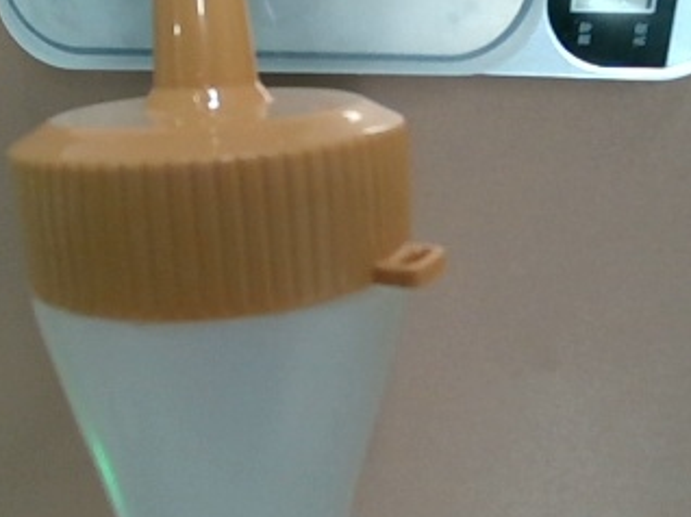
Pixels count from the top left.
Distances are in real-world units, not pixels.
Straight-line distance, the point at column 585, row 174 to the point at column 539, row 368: 7 cm.
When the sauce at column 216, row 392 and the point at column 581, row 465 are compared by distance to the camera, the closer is the sauce at column 216, row 392.
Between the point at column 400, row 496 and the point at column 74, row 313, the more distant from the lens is the point at column 400, row 496.
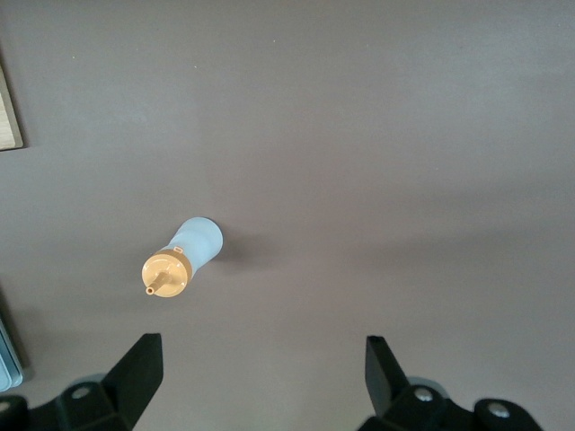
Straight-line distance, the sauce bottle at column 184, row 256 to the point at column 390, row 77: 37 cm.
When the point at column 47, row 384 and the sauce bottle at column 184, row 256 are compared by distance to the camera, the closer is the sauce bottle at column 184, row 256.
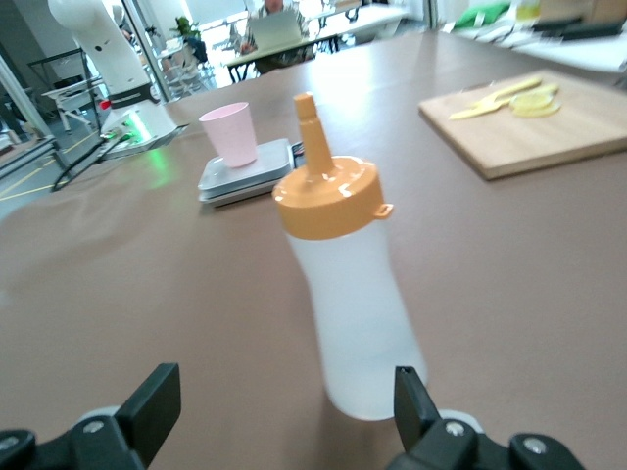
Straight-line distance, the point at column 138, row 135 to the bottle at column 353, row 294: 103 cm.
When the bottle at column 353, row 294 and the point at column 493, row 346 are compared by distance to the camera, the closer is the bottle at column 353, row 294.
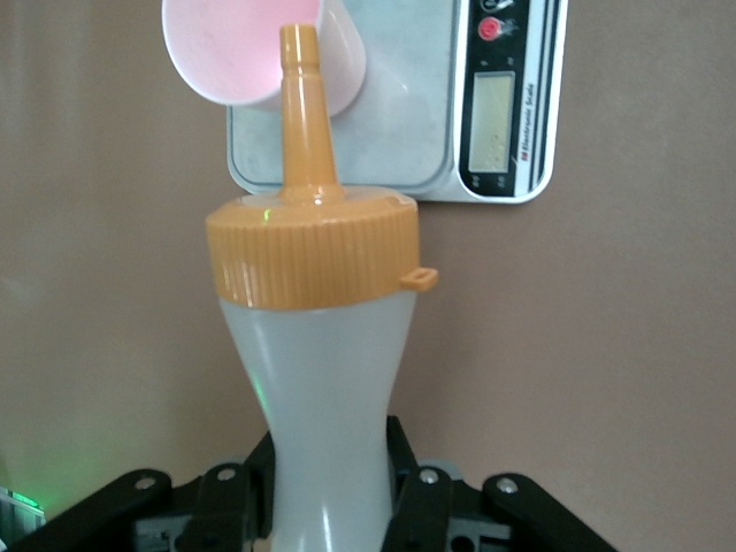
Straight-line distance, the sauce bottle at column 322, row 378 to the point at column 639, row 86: 25 cm.
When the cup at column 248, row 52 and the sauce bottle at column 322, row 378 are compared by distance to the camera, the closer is the sauce bottle.
